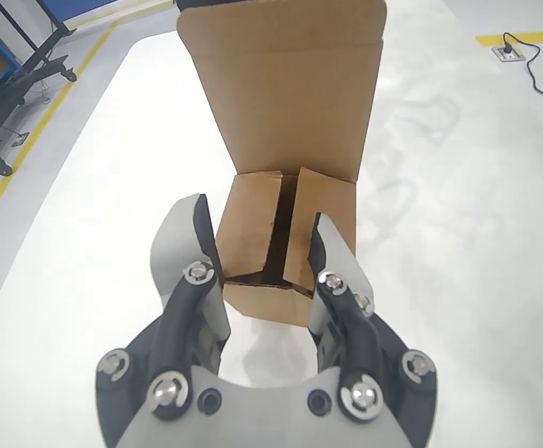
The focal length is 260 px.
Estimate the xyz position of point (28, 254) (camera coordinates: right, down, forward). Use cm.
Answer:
(-28.2, 3.6, 27.8)

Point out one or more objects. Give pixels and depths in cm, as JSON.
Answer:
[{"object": "carton", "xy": [287, 111], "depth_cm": 11.8}]

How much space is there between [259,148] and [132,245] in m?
0.195

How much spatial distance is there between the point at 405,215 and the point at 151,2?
11.392 ft

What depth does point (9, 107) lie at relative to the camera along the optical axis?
5.622 feet

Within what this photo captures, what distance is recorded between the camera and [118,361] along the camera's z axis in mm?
70

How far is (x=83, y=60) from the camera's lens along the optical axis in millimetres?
2151

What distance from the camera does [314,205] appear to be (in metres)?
0.139

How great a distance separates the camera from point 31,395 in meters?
0.199

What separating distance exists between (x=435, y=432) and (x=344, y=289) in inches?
5.85

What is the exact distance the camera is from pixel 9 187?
1417 millimetres

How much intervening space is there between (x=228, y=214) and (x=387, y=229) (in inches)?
5.91

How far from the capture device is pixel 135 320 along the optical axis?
0.726 ft

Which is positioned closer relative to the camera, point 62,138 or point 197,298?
point 197,298

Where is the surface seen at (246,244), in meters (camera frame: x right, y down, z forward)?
(-0.013, 0.011, 0.136)

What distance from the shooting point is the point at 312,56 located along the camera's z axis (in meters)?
0.100

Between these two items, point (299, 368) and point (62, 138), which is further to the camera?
point (62, 138)

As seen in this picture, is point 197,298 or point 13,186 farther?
point 13,186
